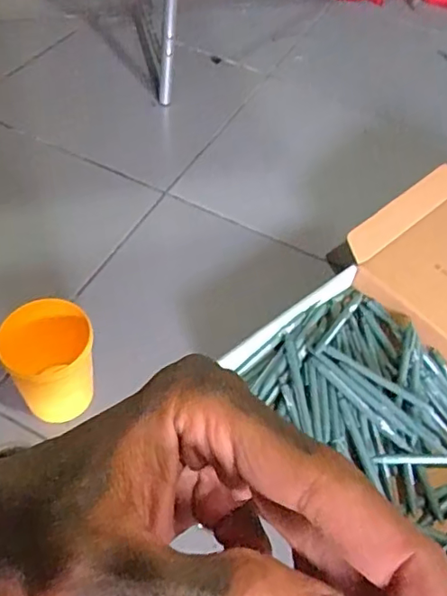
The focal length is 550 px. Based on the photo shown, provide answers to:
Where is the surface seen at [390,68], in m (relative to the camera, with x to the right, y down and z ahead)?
(0.333, -0.458, 1.076)

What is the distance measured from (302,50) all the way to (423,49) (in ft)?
0.833

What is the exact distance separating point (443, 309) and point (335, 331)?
14.4 centimetres

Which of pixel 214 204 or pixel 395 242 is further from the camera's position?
pixel 214 204

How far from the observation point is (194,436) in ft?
0.492

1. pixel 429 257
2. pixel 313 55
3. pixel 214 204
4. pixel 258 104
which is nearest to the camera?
pixel 429 257

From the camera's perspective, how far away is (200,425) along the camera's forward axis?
15.0 centimetres

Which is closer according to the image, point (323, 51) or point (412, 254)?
point (412, 254)

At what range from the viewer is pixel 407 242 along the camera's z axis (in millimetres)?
729

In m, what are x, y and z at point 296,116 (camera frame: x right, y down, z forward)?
(0.134, -0.331, 0.993)

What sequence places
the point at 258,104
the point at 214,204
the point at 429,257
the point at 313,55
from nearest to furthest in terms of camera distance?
the point at 429,257 → the point at 214,204 → the point at 258,104 → the point at 313,55

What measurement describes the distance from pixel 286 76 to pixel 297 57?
7.2cm

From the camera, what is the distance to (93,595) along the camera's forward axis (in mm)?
122

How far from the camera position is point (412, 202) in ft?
2.468

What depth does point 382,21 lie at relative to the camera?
3.835 feet

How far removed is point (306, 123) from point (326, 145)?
6.1 centimetres

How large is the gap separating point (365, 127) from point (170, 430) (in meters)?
0.950

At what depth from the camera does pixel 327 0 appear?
48.46 inches

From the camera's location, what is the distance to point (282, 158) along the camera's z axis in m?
0.941

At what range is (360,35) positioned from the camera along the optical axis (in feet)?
3.736

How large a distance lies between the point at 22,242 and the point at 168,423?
65.9cm

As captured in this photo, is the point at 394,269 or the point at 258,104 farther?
the point at 258,104

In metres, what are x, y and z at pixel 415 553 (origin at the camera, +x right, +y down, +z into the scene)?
(0.042, 0.056, 0.125)
